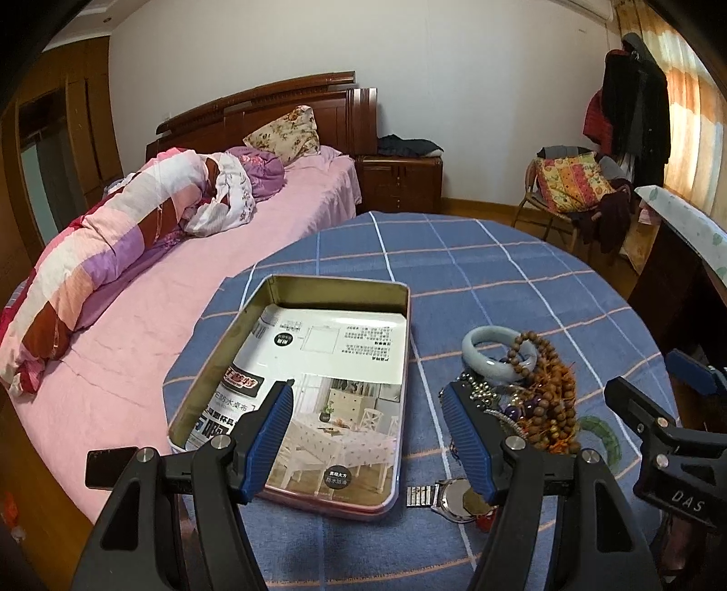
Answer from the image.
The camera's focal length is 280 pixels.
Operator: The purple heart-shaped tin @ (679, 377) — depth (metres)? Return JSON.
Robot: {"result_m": null}
Operator: Point to a pink bed, then give the depth in metres. Return JSON.
Robot: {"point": [170, 303], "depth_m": 0.551}
Operator: Please tell me the depth of the watch as seen from the camera. Use metres. Return JSON.
Robot: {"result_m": 0.155}
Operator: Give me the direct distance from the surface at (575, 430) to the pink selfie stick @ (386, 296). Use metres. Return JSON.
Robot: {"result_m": null}
Operator: Does this frame include the open pink tin? Return JSON.
Robot: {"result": true}
